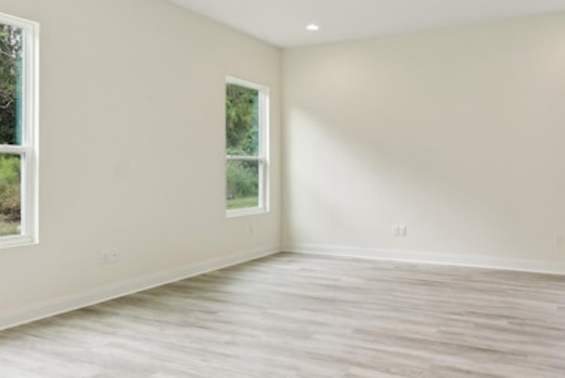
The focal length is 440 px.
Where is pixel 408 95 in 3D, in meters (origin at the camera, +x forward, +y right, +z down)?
(5.53, 1.64, -1.21)

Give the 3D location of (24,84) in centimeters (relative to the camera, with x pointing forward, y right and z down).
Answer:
(384, -197, -83)

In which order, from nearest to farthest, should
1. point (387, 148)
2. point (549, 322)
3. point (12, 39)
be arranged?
point (549, 322) < point (12, 39) < point (387, 148)

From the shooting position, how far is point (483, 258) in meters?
5.03

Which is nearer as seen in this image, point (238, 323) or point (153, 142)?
point (238, 323)

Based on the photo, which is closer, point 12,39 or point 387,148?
point 12,39

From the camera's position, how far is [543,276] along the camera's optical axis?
4.52 m

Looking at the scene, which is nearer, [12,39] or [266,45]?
[12,39]

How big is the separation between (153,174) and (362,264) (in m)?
2.60

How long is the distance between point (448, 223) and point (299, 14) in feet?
10.0

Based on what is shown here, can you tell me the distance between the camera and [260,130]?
21.1ft

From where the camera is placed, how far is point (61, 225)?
4.05 m

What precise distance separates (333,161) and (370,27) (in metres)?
1.84

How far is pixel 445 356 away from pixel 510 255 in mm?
2759

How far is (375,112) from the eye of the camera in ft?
19.0

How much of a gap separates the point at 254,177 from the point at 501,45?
3.62m

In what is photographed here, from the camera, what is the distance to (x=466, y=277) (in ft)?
15.1

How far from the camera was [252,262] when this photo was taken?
19.1 feet

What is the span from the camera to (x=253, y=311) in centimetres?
379

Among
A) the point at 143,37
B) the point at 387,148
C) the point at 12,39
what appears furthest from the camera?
the point at 387,148

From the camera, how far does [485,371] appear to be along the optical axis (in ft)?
7.98

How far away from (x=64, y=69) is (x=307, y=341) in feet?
9.73

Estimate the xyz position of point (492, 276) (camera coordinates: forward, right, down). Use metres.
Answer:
(4.60, 2.31, 0.96)
